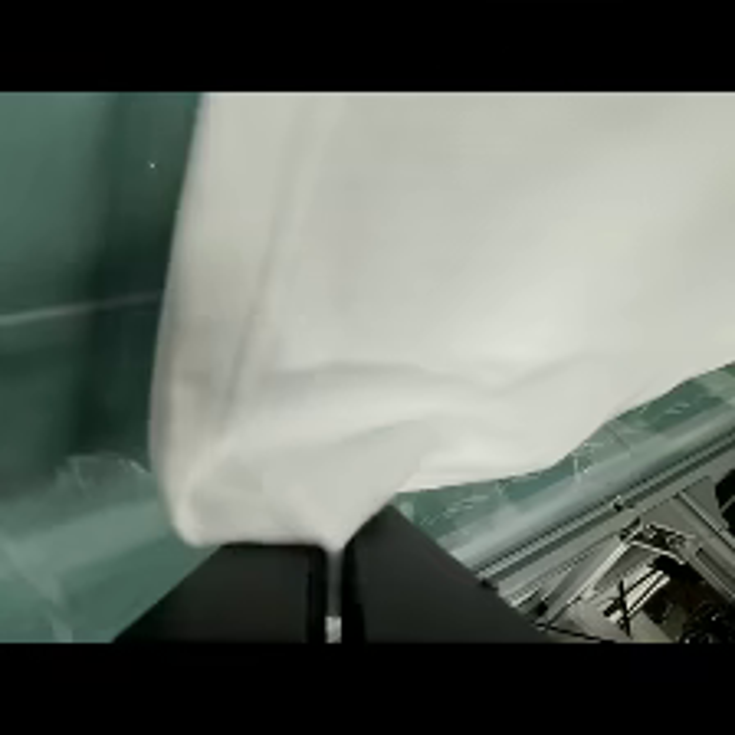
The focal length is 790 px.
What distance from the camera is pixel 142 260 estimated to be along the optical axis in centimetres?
10.3

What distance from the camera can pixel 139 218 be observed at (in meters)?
0.098

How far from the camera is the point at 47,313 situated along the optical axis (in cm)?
10.1

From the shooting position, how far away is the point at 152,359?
4.65 inches

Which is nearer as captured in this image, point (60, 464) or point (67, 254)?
point (67, 254)

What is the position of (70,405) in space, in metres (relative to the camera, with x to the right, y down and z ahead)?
(-0.040, 0.004, 0.115)

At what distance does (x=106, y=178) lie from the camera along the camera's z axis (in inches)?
3.62

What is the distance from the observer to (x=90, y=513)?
5.36 inches

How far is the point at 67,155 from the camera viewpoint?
8.7 centimetres

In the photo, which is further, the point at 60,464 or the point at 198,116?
the point at 60,464

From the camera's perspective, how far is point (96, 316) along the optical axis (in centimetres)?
10.6

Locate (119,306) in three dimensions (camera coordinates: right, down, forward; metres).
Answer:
(-0.030, -0.010, 0.107)

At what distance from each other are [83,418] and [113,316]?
0.064 ft

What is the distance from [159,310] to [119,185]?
0.072 ft

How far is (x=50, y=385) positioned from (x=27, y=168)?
0.035 m

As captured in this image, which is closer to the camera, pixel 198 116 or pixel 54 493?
pixel 198 116

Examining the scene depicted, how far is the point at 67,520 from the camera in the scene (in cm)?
13.4

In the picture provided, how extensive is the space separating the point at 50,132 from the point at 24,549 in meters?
0.077

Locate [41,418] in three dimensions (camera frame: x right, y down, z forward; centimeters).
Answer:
(-4.4, 0.6, 11.4)
